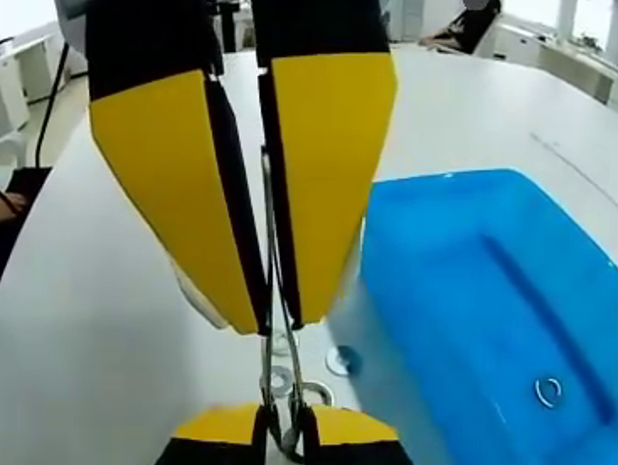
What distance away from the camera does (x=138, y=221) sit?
23.2 centimetres

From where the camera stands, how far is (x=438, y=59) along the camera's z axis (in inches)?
26.74

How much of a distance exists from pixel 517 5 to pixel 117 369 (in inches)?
200.43

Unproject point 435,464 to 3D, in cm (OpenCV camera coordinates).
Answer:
(5.4, 9.5, 11.9)

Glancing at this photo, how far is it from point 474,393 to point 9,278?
0.276 meters

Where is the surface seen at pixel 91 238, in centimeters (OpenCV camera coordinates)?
(-15.2, 0.3, 21.7)

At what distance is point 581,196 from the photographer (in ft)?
0.950

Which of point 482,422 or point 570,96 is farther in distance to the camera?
point 570,96

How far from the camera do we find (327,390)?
0.147 metres

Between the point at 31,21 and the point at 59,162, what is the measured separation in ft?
14.789

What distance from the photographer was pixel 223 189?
0.186ft

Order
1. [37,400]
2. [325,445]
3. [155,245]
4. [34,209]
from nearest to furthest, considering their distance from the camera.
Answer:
[325,445] < [37,400] < [155,245] < [34,209]

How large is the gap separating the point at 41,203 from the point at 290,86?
0.304 meters

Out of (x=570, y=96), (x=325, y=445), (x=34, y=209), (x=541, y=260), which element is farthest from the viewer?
(x=570, y=96)

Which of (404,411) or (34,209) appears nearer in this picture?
(404,411)

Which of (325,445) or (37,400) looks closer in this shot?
(325,445)

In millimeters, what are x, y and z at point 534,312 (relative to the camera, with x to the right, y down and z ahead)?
(135, 46, 178)

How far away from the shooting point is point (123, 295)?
18.2 centimetres

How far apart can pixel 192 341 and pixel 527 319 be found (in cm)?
18.5

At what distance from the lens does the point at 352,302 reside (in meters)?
0.186

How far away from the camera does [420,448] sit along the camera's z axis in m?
0.125

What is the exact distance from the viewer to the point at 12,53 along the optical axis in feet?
7.074

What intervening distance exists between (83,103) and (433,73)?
3.246 metres
